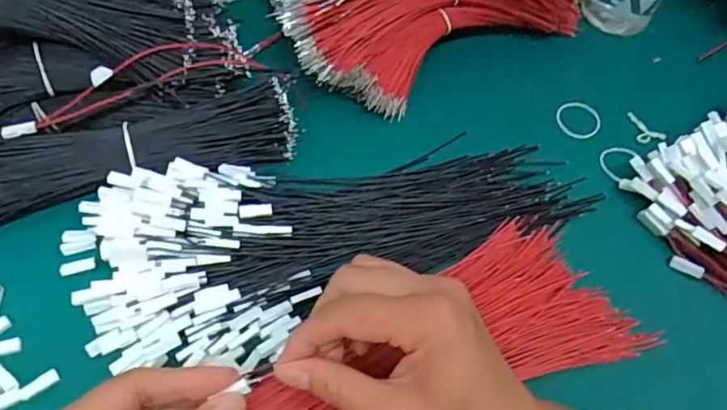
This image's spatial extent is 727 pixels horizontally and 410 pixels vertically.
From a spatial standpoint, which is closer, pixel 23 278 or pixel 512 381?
pixel 512 381

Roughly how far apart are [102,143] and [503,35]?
1.076 ft

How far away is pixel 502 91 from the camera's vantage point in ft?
1.562

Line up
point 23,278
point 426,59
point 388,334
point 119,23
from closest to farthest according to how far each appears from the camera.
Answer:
point 388,334 → point 23,278 → point 119,23 → point 426,59

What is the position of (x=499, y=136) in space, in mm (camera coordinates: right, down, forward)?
(101, -51, 443)

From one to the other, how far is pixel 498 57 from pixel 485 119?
0.073 meters

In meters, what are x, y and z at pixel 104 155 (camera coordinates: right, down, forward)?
(-0.166, -0.031, 0.382)

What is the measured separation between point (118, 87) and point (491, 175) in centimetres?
25.4

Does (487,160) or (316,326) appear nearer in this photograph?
(316,326)

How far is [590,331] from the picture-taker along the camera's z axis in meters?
0.351

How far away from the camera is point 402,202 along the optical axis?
1.280ft

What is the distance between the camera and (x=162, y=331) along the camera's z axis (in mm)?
330

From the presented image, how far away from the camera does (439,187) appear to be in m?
0.400

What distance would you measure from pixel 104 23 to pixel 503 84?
297 millimetres

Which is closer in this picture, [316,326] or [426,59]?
[316,326]

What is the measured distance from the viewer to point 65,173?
14.87 inches

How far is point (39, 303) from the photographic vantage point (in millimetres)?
343

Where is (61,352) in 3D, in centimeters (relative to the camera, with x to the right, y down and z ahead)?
(-16.6, 8.1, 32.9)

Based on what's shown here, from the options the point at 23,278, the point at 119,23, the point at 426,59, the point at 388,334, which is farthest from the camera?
the point at 426,59

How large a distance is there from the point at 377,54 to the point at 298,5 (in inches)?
2.62

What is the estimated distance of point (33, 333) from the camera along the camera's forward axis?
33.4 centimetres

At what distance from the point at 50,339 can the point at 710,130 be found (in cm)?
42.8

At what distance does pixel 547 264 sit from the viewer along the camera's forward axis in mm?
372
